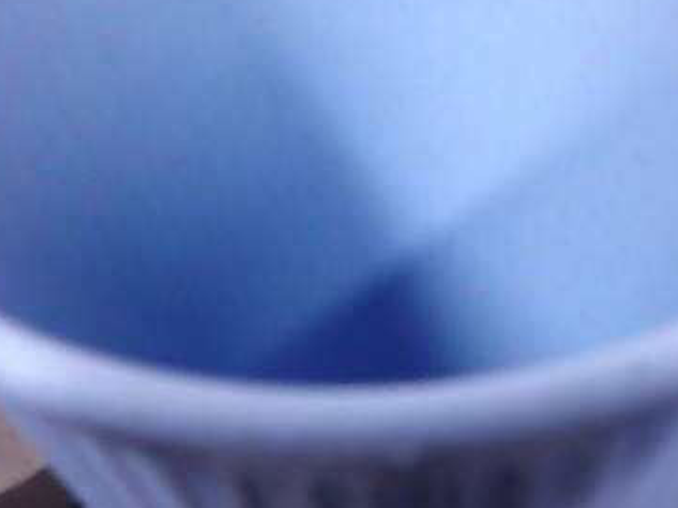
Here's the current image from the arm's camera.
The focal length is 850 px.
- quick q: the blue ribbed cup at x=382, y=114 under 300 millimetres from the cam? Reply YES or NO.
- YES
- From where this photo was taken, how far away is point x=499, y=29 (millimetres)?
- 108 millimetres
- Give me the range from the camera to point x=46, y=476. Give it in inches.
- 4.0 inches
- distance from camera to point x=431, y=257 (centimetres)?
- 13.0 centimetres
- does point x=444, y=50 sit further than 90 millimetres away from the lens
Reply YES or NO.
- YES
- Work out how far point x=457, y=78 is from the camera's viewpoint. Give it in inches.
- 4.5 inches
